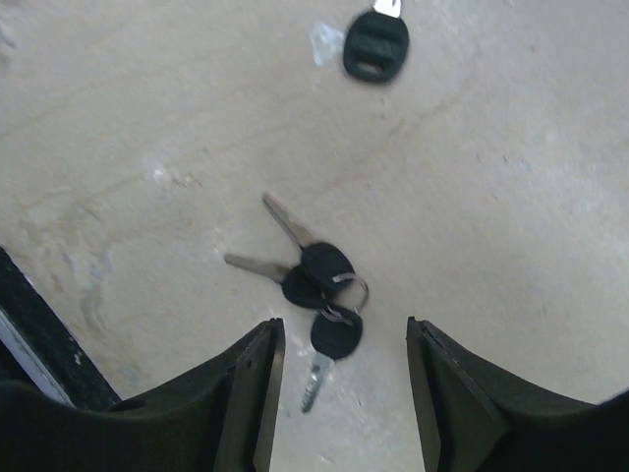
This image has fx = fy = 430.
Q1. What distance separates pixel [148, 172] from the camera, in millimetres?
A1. 201 millimetres

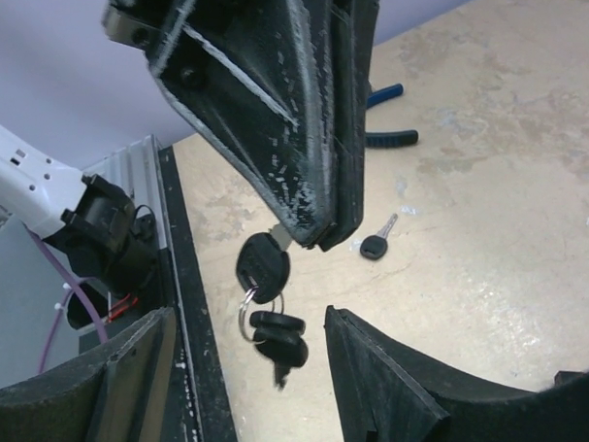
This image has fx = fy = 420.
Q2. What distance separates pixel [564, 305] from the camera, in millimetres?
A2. 375 millimetres

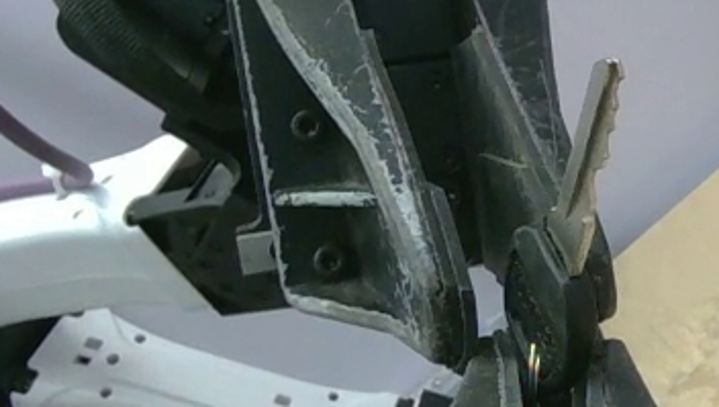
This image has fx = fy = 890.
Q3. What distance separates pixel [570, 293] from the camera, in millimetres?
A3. 120 millimetres

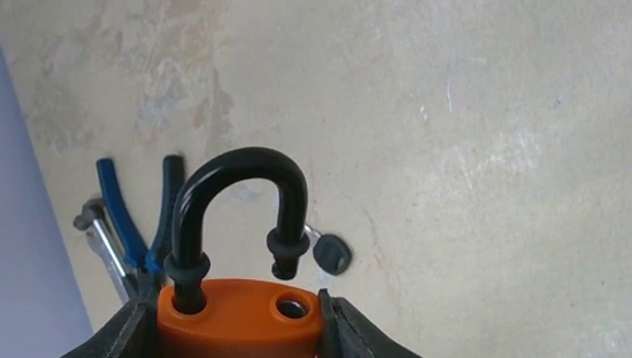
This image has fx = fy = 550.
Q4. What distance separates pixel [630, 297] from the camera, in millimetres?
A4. 296 millimetres

